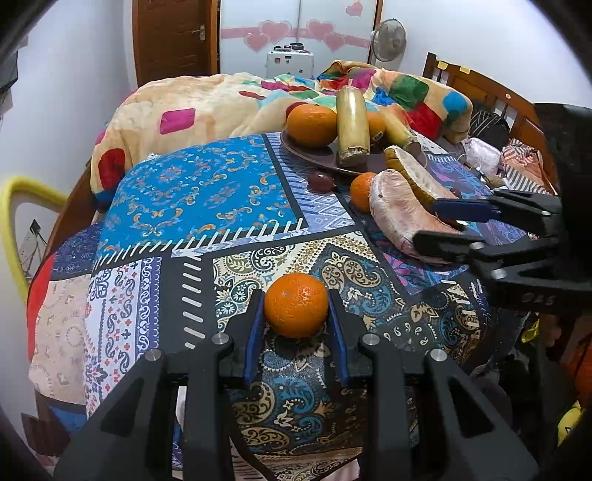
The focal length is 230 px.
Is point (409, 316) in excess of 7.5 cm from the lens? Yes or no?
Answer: yes
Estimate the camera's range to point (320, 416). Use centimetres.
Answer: 8.8 cm
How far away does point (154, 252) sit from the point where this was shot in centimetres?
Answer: 15.3 cm
